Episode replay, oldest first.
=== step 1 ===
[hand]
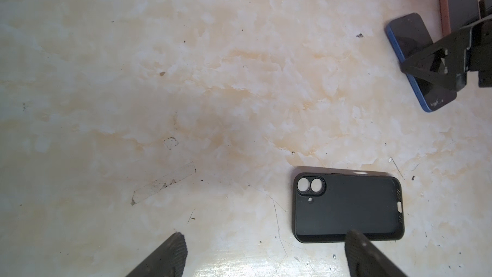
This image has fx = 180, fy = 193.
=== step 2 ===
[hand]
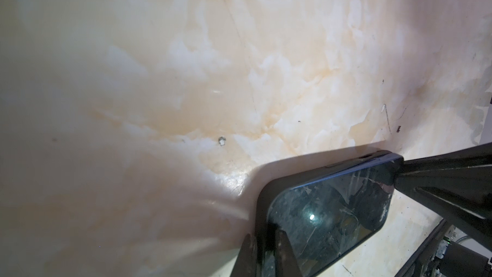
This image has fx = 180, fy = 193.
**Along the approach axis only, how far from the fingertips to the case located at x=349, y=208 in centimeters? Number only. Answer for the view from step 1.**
11

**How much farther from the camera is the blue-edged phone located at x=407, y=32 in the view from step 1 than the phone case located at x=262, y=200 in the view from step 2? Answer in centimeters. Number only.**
19

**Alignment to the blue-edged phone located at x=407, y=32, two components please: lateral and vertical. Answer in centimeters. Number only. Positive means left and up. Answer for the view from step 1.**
(-23, 10)

